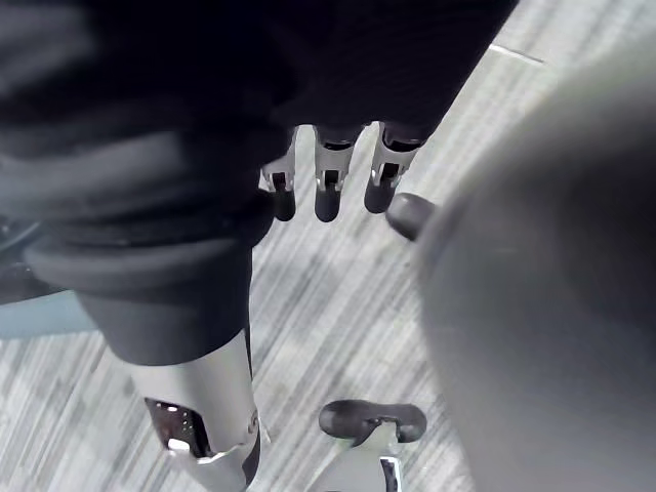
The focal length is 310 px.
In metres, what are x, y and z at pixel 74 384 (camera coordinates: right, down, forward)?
(-0.608, 0.313, 0.767)

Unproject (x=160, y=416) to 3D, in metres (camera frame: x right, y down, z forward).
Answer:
(-0.031, 0.031, 0.060)

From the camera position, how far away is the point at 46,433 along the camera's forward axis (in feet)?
2.61

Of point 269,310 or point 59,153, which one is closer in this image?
point 59,153

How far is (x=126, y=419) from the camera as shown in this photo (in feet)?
2.30

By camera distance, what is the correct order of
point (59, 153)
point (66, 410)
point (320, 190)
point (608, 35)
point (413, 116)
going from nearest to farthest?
point (59, 153)
point (413, 116)
point (320, 190)
point (608, 35)
point (66, 410)

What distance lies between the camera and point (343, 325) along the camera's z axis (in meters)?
0.56

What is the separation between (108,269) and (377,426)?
0.55m

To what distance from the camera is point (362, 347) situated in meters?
0.55

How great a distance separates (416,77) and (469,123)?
551mm

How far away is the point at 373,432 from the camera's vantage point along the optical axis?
50.6 centimetres

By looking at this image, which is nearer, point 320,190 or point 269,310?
point 320,190

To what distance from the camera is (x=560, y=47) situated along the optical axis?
1.600 feet

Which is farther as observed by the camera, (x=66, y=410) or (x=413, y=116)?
(x=66, y=410)

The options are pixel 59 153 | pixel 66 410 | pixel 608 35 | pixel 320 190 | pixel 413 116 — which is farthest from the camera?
pixel 66 410

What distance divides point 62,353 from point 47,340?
70mm

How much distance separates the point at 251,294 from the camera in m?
0.63

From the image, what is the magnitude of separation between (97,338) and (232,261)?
889 millimetres

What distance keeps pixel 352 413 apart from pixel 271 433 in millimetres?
174

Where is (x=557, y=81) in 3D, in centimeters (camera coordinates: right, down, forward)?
(37.5, -28.0, 48.6)

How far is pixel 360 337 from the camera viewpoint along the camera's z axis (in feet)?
1.81

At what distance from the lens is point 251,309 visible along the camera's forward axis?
24.58 inches

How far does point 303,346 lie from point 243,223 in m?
0.56
